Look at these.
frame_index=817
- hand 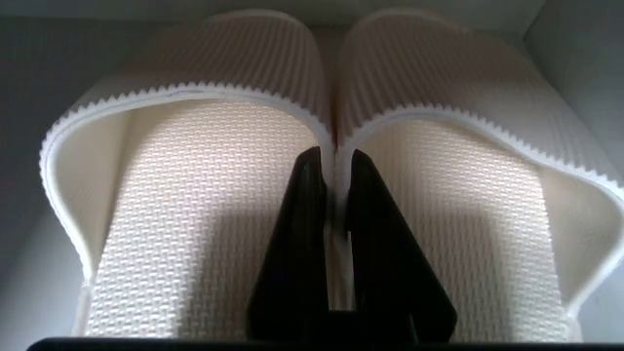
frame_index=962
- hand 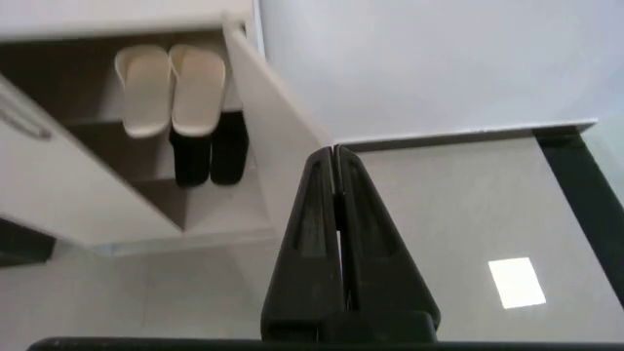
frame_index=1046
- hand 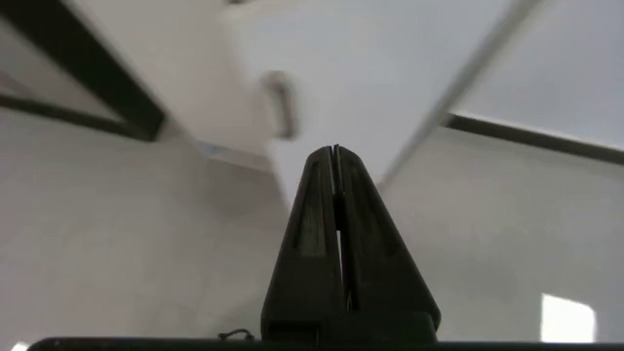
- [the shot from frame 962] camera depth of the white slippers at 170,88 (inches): 22.5
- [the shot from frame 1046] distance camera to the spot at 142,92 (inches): 37.0
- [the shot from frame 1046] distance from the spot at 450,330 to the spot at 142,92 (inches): 44.1
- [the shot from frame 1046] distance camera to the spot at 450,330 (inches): 35.4
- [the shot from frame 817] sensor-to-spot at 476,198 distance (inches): 7.6
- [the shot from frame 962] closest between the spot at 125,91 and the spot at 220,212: spot at 125,91
